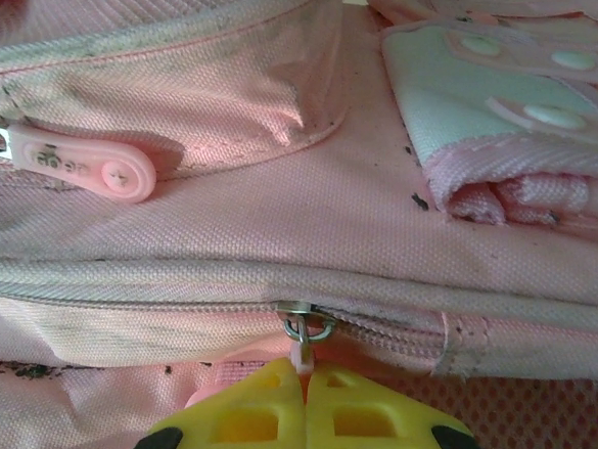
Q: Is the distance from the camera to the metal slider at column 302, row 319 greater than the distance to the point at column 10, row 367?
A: No
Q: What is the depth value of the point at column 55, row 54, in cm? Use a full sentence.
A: The distance between the lens and the point at column 55, row 54 is 8 centimetres.
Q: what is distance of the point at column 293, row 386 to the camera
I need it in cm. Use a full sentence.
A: The camera depth at the point at column 293, row 386 is 8 centimetres.
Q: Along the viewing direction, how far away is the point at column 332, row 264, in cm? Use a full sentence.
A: The camera is separated from the point at column 332, row 264 by 8 centimetres.
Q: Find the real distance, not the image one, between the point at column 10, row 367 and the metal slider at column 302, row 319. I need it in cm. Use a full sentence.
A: The distance separating the point at column 10, row 367 and the metal slider at column 302, row 319 is roughly 9 centimetres.
